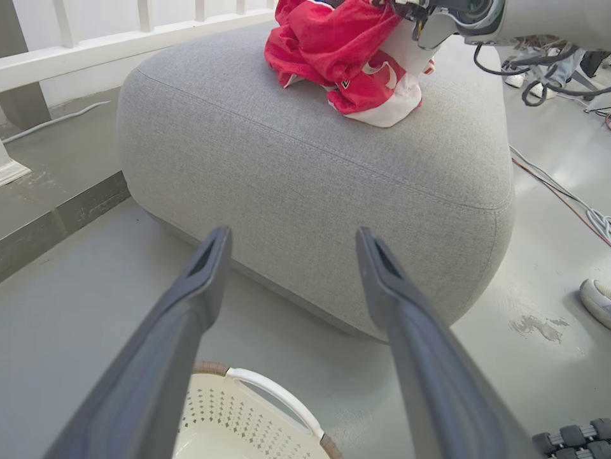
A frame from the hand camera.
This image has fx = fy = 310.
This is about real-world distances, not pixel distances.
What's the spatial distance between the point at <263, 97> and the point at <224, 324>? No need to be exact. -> 35 cm
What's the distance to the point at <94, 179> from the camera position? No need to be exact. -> 55 cm
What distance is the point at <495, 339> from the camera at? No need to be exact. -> 60 cm
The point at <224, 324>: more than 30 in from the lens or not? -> No
